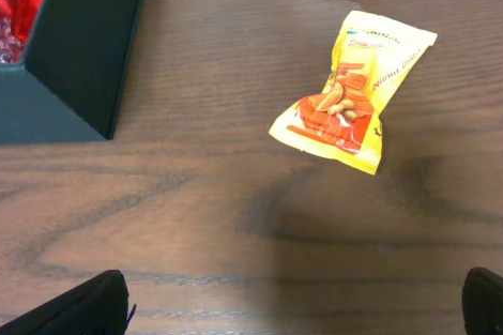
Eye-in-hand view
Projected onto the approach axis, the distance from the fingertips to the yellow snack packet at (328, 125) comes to 11.7 cm.
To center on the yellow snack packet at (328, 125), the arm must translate right.
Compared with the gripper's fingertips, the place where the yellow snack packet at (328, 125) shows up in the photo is higher.
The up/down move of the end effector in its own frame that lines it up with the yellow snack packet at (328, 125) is 1.2 cm up.
